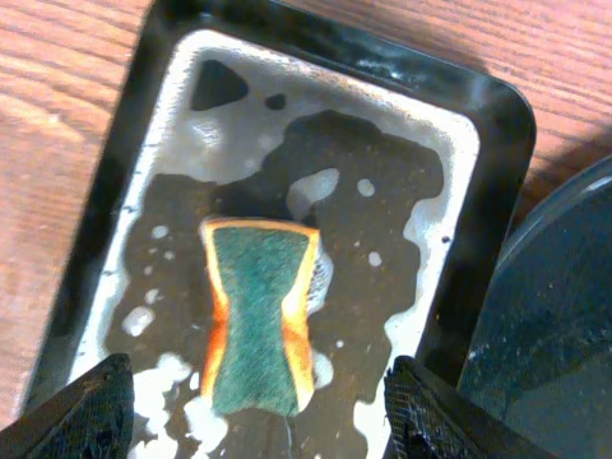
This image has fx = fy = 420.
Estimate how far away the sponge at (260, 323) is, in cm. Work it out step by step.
Actual size ~ 8.9 cm
Edges: (260, 219), (260, 408)
Apparent size = 408 - 219 = 189 px
Distance = focal length * actual size / apparent size = 420 * 8.9 / 189 = 19.8 cm
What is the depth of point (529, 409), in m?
0.23
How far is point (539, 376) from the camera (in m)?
0.23
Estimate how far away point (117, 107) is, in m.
0.19
